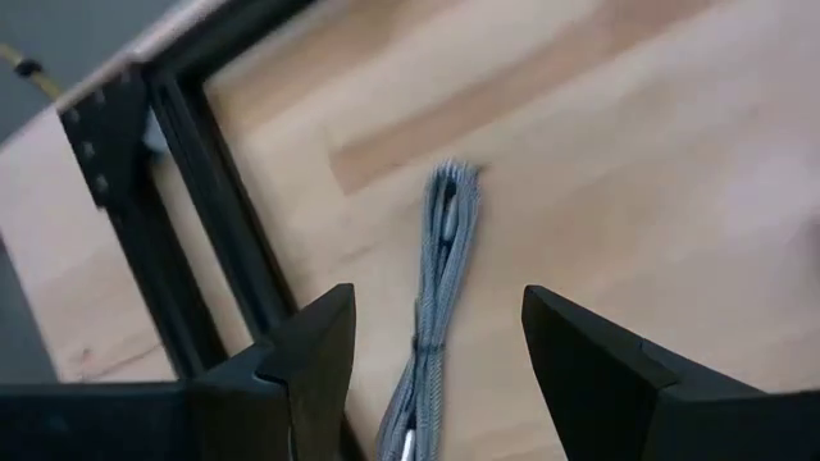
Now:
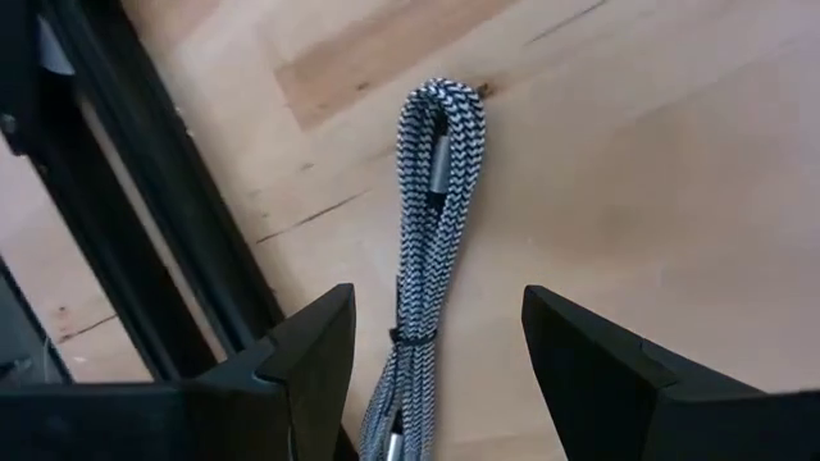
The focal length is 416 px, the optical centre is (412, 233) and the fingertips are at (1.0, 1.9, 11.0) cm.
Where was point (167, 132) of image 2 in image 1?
[236, 193]
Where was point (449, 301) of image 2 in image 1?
[453, 325]
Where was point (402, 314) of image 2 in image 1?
[420, 326]
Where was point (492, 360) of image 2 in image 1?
[487, 370]
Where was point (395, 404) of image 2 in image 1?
[411, 405]
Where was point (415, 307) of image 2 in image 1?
[430, 321]
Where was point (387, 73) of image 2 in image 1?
[415, 155]
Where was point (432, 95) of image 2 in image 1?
[448, 171]
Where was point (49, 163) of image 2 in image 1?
[126, 215]
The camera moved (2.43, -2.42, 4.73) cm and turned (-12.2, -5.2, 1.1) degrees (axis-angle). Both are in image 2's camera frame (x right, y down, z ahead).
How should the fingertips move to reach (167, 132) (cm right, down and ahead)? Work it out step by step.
Same point in image 1: (236, 193)
Lens distortion: small
Without the rotation = (236, 193) rotated by (12.2, 5.2, -1.1) degrees = (271, 106)
Disparity in x = 271 - 167 = 104 px
Pixels from centre = 271 - 412 = -141 px
Depth = (focal length * move right - pixels from centre * move ahead) / disparity = (416 * 2.43 - (-141) * 4.73) / 104 = (1010.88 - (-666.93)) / 104 = 1677.81 / 104 = 16.1 cm
Right of the camera ≈ -9.6 cm
Down from the camera ≈ -4.0 cm
Offset = (right, down, depth) - fingertips = (-9.6, -4.0, 16.1) - (1.0, 1.9, 11.0) = (-10.6, -5.9, 5.1) cm
Would the fingertips close on that exact spot? no
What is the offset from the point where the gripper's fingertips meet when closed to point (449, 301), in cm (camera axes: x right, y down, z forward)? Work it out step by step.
Same point in image 1: (453, 325)
Lens distortion: small
Without the rotation = (453, 325) rotated by (12.2, 5.2, -1.1) degrees = (491, 234)
Disparity in y = 234 - 301 = -67 px
Pixels from centre = 234 - 233 = 1 px
Depth = (focal length * move down - pixels from centre * move ahead) / disparity = (416 * (-2.42) - 1 * 4.73) / (-67) = (-1006.72 - 4.73) / (-67) = -1011.45 / (-67) = 15.1 cm
Right of the camera = (x - centre x) * depth / focal length = (449 - 412) * 15.1 / 416 = 1.3 cm
Down from the camera = (y - centre y) * depth / focal length = (301 - 233) * 15.1 / 416 = 2.5 cm
Offset = (right, down, depth) - fingertips = (1.3, 2.5, 15.1) - (1.0, 1.9, 11.0) = (0.3, 0.6, 4.1) cm
Would the fingertips close on that exact spot? no
